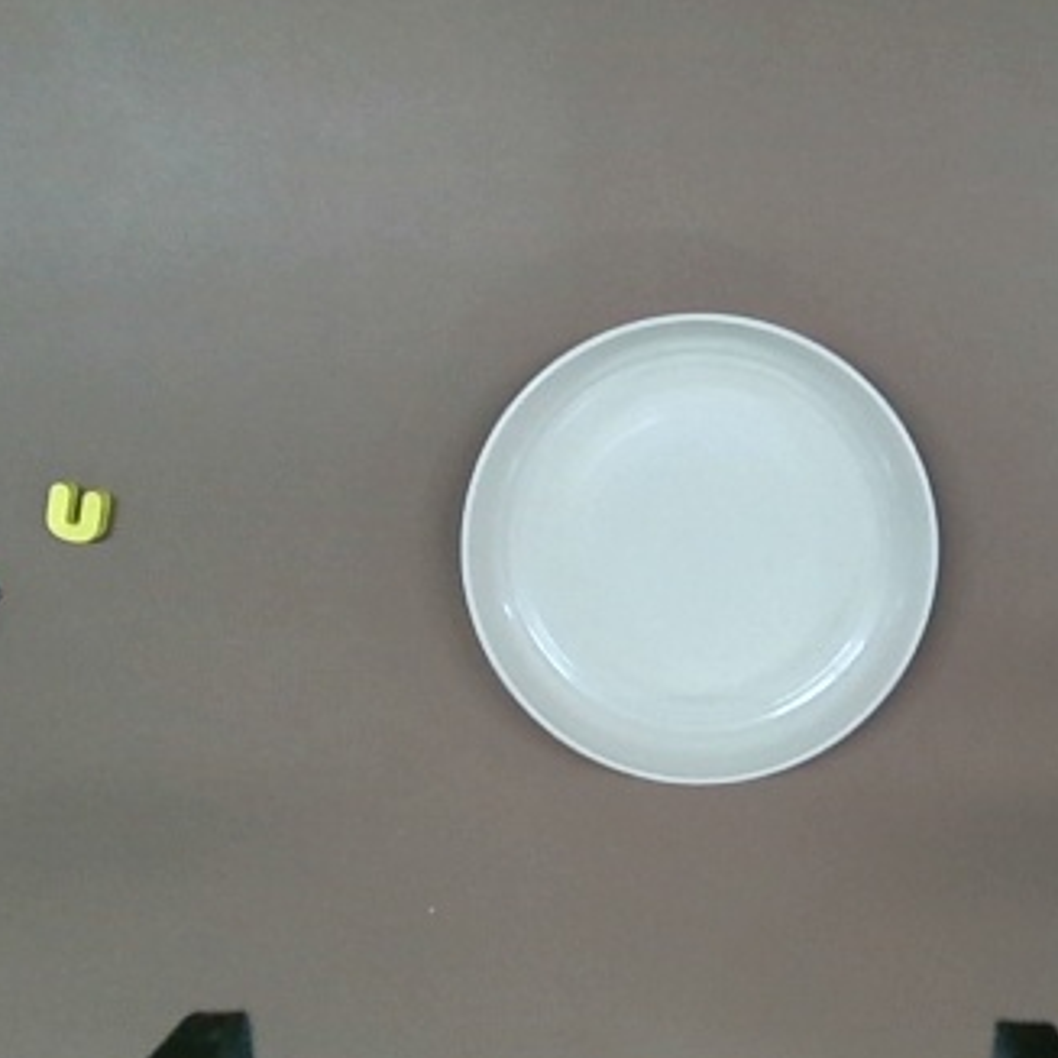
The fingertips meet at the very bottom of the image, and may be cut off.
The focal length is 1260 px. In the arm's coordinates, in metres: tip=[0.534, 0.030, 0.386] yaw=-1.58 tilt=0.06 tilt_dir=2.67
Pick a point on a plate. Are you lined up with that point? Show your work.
Plate: pixel (697, 506)
Going straight down, the gripper lands at: (706, 582)
Error right in the image ~ -0.003 m
Error up in the image ~ 0.033 m
Image right, in the arm's axes = (cos(yaw), sin(yaw)) = (cos(-1.58), sin(-1.58)) = (-0.009, -1.000)
Image up, in the arm's axes = (-sin(yaw), cos(yaw)) = (1.000, -0.009)
Move = error right * image right + error up * image up = -0.003 * (-0.009, -1.000) + 0.033 * (1.000, -0.009) = (0.033, 0.003) m
Target = tip + move = (0.534, 0.030) + (0.033, 0.003) = (0.567, 0.033) m
Length of the move = sqrt(0.033**2 + 0.003**2) = 0.033 m
Lined up (within 0.02 m)? 0.033 >= 0.02, so no
